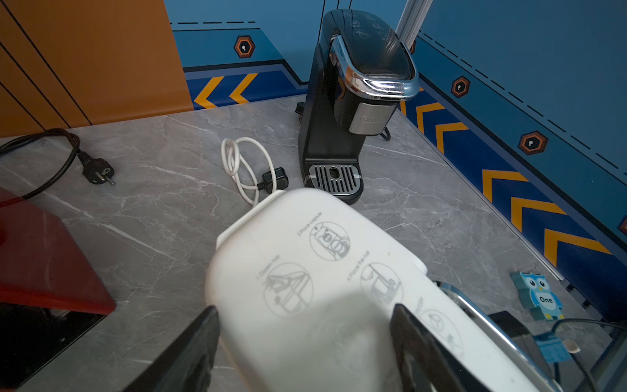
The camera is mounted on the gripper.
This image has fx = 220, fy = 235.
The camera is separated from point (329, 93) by 0.34 m.
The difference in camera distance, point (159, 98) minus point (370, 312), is 0.39 m.
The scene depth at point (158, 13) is 0.38 m.
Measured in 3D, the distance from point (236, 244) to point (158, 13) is 0.47 m.
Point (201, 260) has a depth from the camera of 0.33 m.
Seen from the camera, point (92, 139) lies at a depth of 0.42 m.
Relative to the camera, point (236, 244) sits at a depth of 0.11 m.
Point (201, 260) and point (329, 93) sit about 0.31 m from each other.
